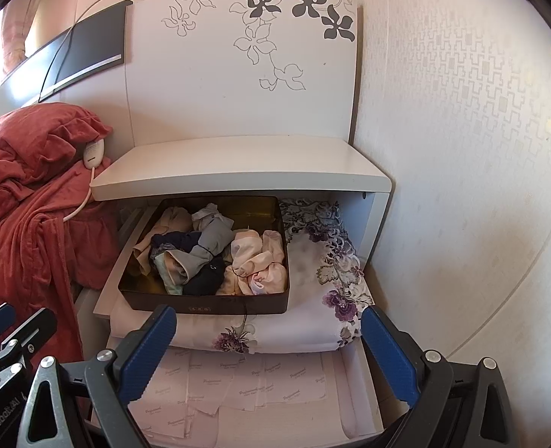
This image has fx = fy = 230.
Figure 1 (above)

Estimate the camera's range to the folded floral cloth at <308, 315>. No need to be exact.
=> About 346 millimeters.
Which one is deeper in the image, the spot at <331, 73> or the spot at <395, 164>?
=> The spot at <331, 73>.
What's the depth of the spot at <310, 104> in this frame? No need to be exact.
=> About 499 millimeters.
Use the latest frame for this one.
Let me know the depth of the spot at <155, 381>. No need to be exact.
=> About 306 millimeters.
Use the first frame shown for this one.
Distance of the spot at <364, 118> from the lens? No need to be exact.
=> About 476 millimeters.
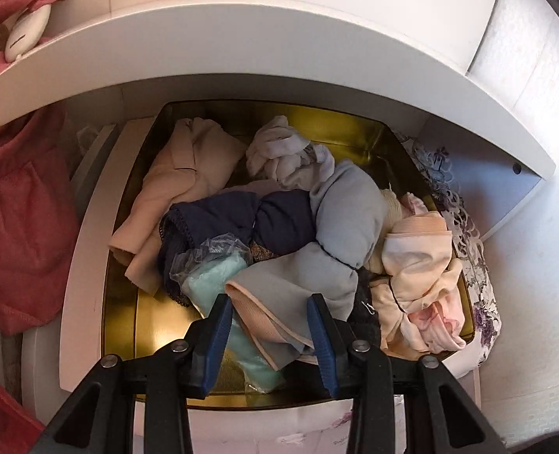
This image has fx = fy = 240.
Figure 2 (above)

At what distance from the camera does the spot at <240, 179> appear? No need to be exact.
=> About 216 millimeters.
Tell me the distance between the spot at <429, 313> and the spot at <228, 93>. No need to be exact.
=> About 338 millimeters.
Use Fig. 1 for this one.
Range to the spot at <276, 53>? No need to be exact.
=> About 419 millimeters.
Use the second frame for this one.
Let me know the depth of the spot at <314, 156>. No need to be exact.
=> About 187 millimeters.
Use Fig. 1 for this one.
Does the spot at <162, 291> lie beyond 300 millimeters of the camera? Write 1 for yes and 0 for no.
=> 1
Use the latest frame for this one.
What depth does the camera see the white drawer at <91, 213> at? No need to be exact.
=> About 196 millimeters.
